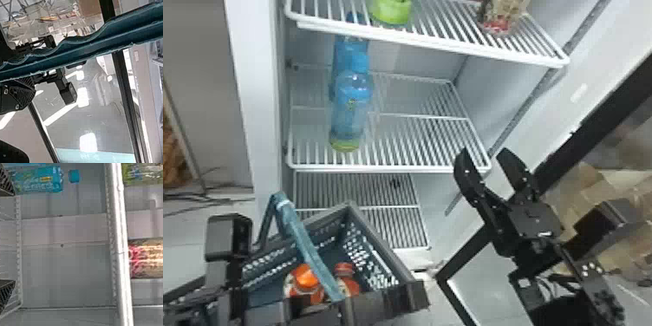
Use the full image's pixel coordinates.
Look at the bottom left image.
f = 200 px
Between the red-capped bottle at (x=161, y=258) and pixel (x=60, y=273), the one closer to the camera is the red-capped bottle at (x=161, y=258).
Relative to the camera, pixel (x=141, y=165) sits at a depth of 445mm.
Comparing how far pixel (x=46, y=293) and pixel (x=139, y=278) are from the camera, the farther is pixel (x=46, y=293).
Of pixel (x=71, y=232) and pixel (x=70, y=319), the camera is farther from pixel (x=71, y=232).
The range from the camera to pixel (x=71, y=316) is 516mm.
